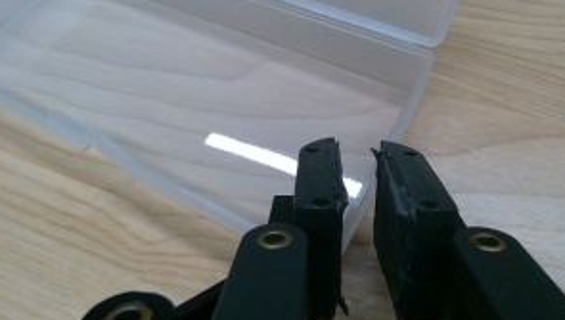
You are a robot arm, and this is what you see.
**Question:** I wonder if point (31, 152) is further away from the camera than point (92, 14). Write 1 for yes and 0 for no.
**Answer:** 0

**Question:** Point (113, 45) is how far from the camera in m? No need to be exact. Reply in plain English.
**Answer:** Depth: 0.17 metres.

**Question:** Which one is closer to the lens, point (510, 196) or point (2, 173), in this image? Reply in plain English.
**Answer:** Looks like point (510, 196).

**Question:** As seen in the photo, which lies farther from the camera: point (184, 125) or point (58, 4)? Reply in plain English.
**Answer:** I think point (58, 4).

